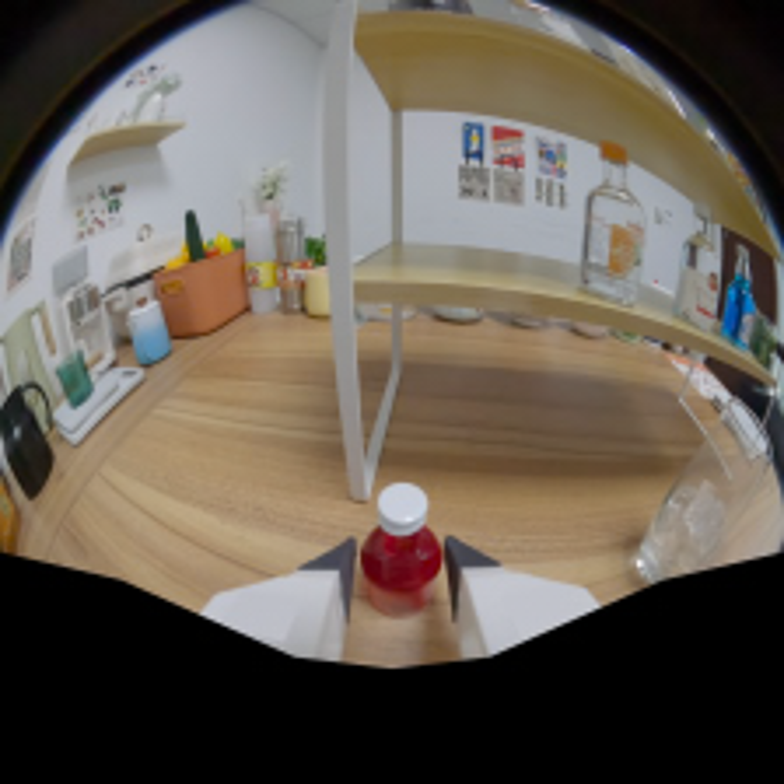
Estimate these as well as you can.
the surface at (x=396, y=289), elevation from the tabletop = 6.1 inches
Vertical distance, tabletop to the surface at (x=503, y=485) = 0.0 inches
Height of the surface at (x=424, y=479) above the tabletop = 0.0 inches
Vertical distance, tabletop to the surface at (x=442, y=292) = 6.1 inches
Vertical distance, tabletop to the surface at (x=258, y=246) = 6.0 inches
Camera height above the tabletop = 7.3 inches
